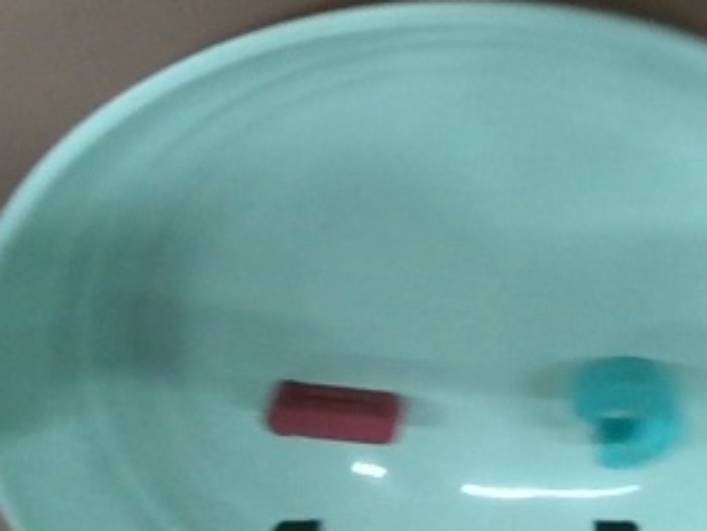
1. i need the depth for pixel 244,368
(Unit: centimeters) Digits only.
21.4
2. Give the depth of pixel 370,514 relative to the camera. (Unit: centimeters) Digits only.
23.5
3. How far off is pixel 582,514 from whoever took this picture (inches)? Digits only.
8.8
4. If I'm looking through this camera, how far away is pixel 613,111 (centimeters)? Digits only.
16.2
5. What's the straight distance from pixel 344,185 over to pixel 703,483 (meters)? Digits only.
0.103
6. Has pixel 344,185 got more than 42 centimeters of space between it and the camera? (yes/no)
no
